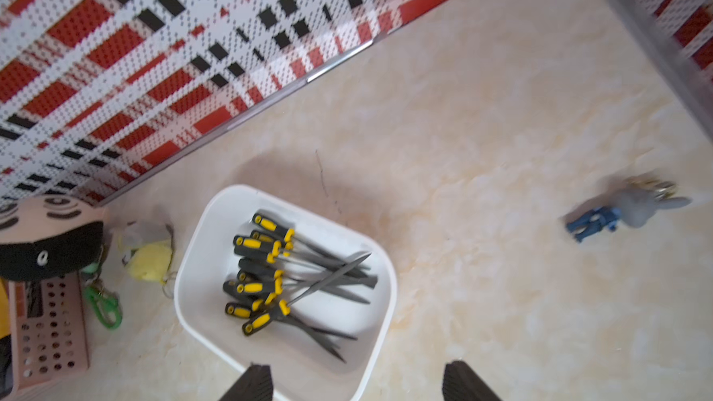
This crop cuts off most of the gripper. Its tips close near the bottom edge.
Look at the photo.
(1) How far in the gripper's pointing direction does the files seen at x=274, y=287 lie beyond the fingertips? Use inches.
Solution: 8.1 inches along the approach axis.
(2) Sideways move to line up with the files seen at x=274, y=287, please. Use inches.
Solution: Roughly 3.9 inches left for the files seen at x=274, y=287.
